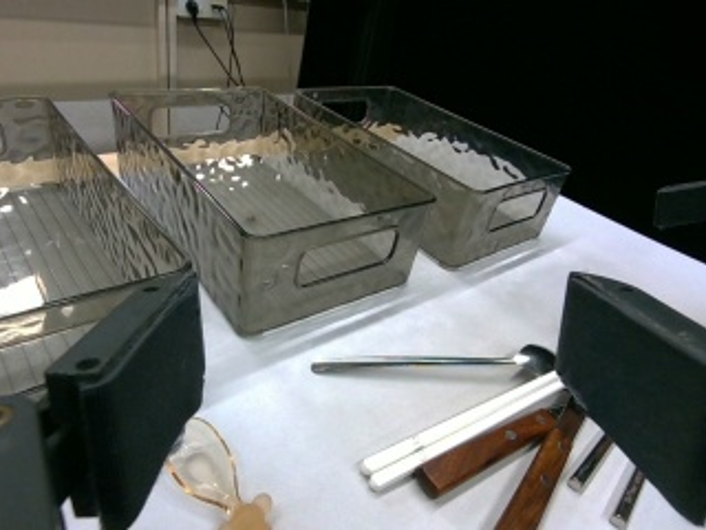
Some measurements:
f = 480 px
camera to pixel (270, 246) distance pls about 10.6in
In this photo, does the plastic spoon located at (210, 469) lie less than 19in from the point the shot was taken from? yep
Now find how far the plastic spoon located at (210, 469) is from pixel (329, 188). about 11.0in
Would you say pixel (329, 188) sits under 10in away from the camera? nope
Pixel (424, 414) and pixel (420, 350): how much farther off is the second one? about 1.8in
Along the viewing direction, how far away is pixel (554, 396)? about 12.2in
